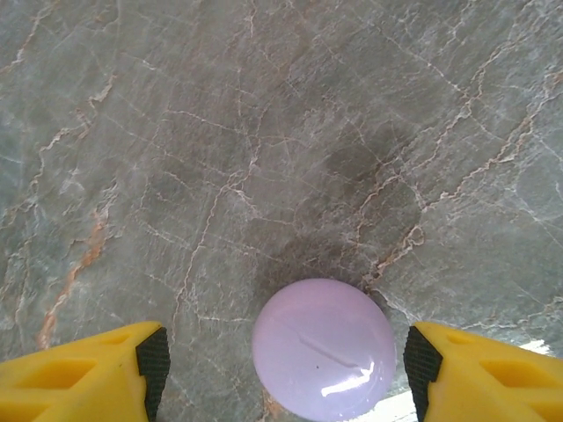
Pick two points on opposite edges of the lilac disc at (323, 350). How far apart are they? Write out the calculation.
True size ≈ 4.7 cm
Opposite edges: (252, 350), (395, 350)
Size in the image = 395 - 252 = 143 px
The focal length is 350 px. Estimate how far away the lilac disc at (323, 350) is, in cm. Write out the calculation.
Distance = focal length · true size / size in the image = 350 · 4.7 / 143 = 11.5 cm
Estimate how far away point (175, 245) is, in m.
0.140
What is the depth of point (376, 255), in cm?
12.2
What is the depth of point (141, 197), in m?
0.140
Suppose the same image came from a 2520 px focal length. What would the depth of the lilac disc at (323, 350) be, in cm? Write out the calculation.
Distance = focal length · true size / size in the image = 2520 · 4.7 / 143 = 82.8 cm
